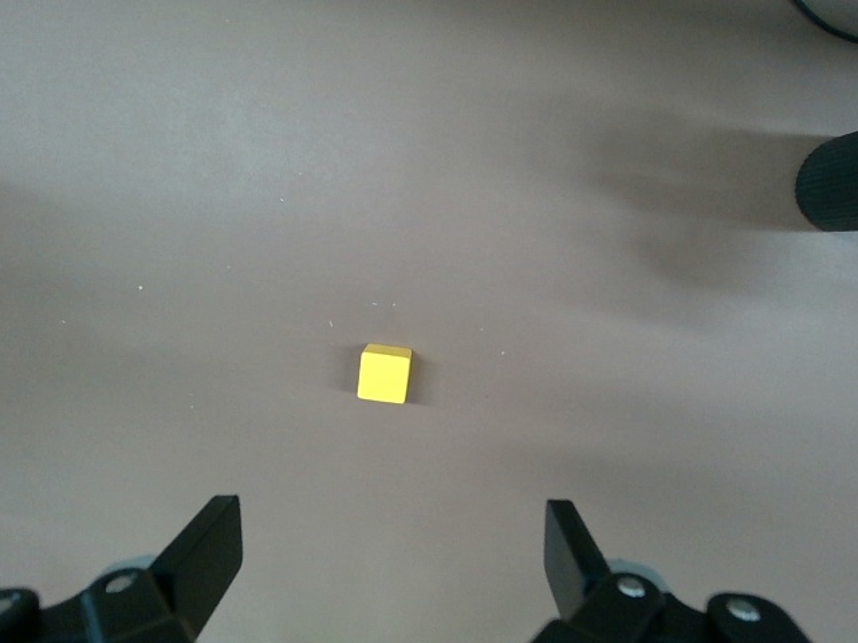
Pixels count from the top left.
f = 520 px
More than 0.13m wide: is that true of the block at pixel (385, 374)?
No.
